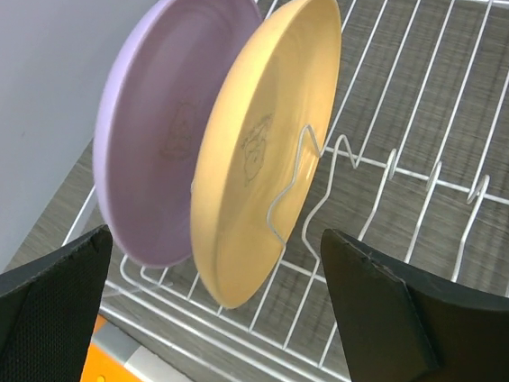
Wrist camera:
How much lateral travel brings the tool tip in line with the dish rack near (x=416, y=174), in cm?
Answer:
Right by 16.5 centimetres
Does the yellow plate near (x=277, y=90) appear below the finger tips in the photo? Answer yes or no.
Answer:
No
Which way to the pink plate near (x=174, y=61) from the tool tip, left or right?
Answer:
Left
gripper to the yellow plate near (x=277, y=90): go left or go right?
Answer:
Right
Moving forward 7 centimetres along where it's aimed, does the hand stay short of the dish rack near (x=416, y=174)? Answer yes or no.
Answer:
Yes
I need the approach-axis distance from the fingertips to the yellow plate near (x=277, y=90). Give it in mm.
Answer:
124 millimetres
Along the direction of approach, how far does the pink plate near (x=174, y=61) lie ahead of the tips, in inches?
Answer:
4.9 inches
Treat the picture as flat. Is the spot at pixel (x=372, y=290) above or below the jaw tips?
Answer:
Below
